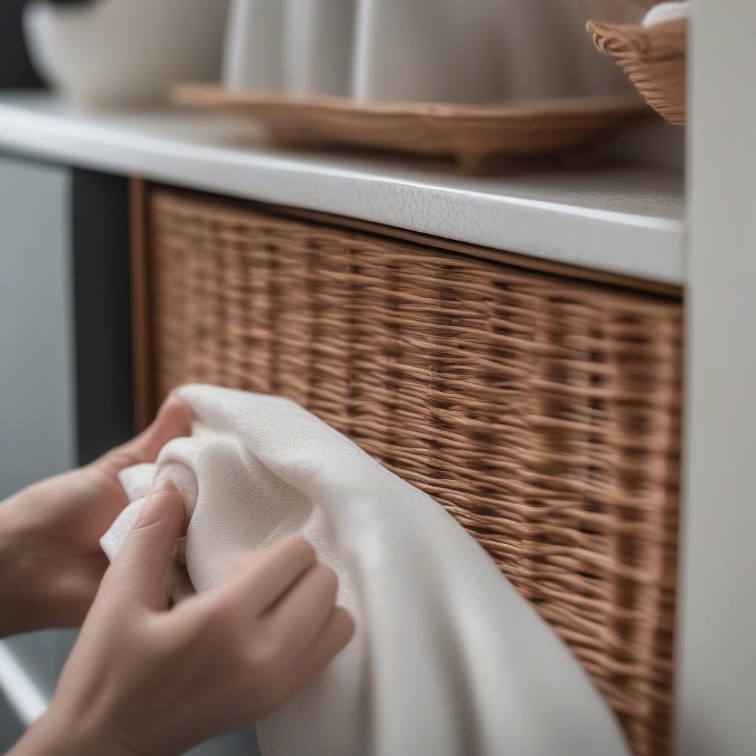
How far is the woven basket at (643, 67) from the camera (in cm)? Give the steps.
Endpoints: (680, 19), (680, 125)
Actual size ≈ 3.8 cm
Size in the image = 125 - 19 = 106 px
Focal length ≈ 960 px
Distance = focal length · actual size / size in the image = 960 · 3.8 / 106 = 34.4 cm
